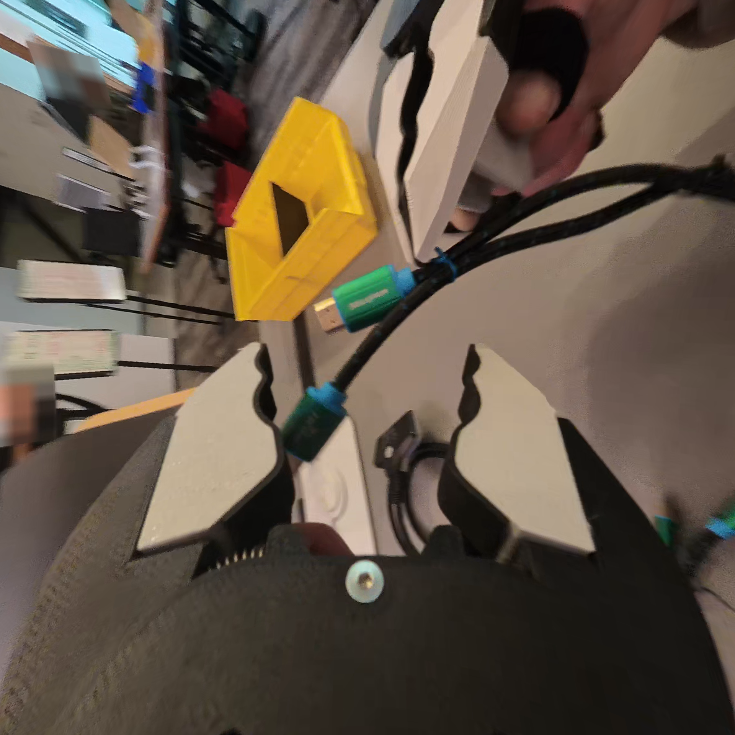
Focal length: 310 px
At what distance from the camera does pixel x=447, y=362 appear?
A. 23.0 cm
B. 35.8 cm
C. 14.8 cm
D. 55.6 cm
B. 35.8 cm

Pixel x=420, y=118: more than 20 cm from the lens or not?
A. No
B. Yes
A. No

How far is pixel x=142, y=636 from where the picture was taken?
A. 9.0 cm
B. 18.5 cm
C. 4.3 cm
C. 4.3 cm

